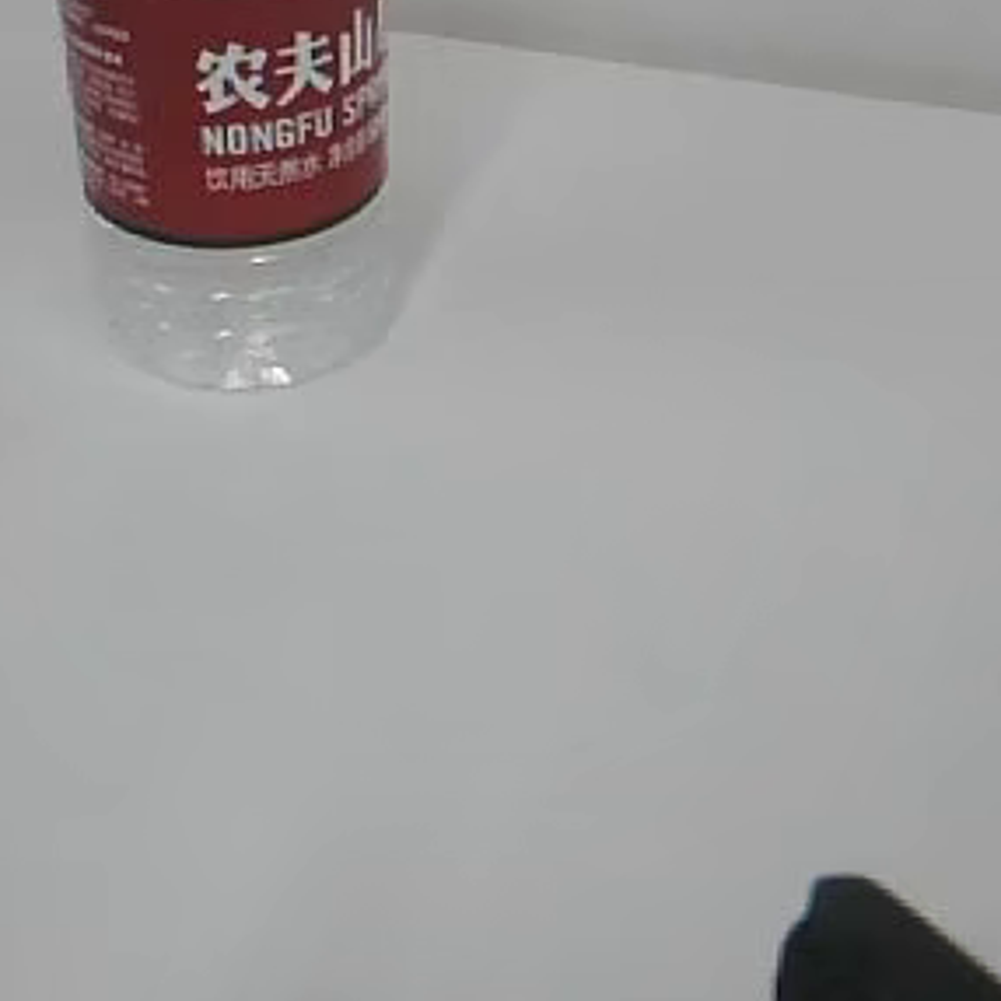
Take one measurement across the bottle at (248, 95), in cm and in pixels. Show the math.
True span ≈ 5.9 cm
Endpoints: (75, 100), (386, 92)
Span in pixels = √((386 − 75)² + (100 − 92)²) = 311 px
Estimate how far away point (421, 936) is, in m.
0.247
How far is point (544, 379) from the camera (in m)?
0.355
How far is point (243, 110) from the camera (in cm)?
31.3
